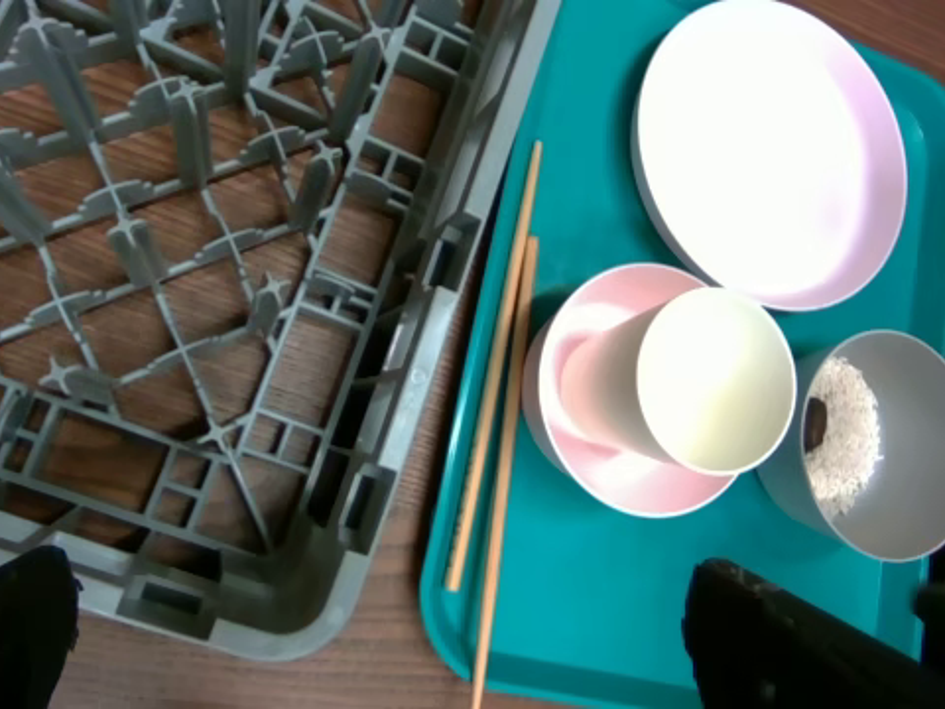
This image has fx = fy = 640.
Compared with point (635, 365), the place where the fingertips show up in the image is lower.
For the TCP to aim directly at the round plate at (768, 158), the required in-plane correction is 9.1 in right and 0.4 in up.
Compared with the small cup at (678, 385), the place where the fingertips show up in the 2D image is lower.
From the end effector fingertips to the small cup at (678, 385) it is 8.1 in.
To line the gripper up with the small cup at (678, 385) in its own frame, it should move 4.7 in right and 2.1 in down.
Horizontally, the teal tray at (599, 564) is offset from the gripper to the right.
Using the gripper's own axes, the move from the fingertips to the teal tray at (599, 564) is 4.5 in right, 6.8 in down and 7.2 in forward.
